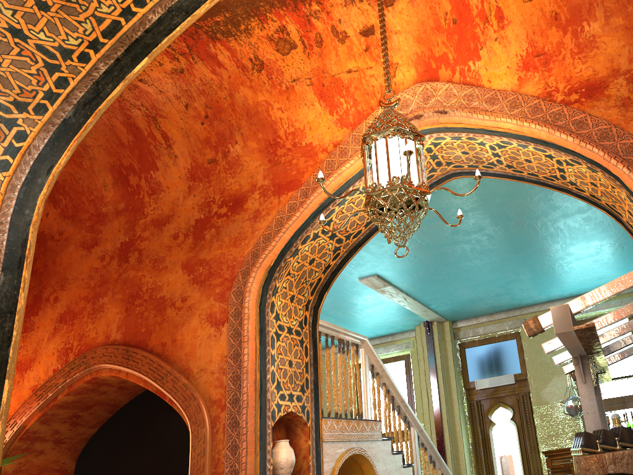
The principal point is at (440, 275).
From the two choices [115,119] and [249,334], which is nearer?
[249,334]

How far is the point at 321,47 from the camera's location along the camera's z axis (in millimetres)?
4912

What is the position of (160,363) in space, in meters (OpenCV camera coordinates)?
(-2.77, 0.87, 5.18)

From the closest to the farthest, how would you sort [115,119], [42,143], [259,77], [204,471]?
[42,143] → [204,471] → [259,77] → [115,119]

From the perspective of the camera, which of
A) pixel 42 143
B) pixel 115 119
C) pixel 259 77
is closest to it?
pixel 42 143

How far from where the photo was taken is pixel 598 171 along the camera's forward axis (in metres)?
4.54

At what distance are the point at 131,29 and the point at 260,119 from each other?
223cm

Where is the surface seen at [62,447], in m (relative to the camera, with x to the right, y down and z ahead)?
(-4.35, 1.98, 6.05)

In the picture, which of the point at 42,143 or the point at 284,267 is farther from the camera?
the point at 284,267

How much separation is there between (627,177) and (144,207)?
200 inches

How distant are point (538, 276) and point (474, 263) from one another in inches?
67.2

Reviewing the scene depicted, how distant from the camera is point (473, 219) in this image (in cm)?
730

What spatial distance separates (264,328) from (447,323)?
295 inches

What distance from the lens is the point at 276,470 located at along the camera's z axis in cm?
499

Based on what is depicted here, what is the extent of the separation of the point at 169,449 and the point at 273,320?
2.09 meters

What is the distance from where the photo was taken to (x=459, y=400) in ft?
39.0

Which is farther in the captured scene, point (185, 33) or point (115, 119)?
point (115, 119)

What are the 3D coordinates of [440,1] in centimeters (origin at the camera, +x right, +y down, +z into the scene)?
(-7, -238, 459)

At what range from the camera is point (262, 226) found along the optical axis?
5300mm

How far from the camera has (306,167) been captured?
5.33 meters

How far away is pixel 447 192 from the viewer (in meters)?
6.45

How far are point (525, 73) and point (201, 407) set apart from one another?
13.8 feet

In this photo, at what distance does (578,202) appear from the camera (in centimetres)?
722
